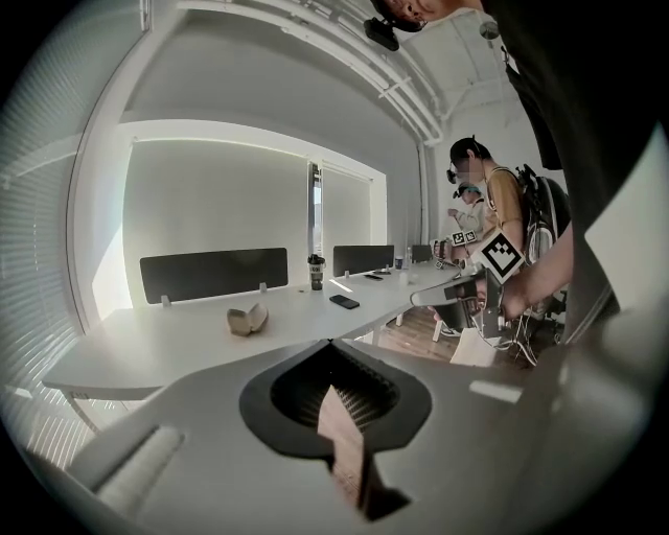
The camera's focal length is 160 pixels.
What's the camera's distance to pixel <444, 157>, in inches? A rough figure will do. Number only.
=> 84
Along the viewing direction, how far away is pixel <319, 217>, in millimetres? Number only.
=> 1319
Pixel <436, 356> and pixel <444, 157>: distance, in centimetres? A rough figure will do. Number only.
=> 311
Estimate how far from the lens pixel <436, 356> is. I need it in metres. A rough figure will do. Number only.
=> 1.16
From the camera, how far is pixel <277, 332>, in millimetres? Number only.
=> 471
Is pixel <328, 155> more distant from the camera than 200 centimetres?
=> no
